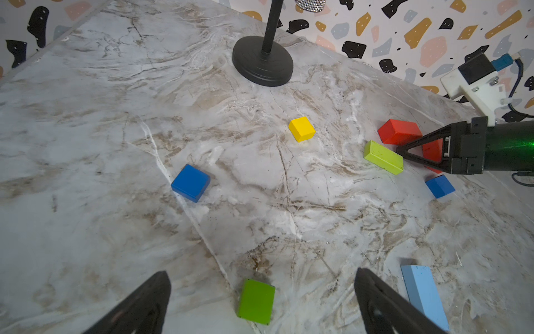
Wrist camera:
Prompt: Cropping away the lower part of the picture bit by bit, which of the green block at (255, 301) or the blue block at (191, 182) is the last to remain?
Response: the blue block

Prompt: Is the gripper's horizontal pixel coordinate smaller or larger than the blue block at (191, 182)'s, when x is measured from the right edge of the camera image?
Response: smaller

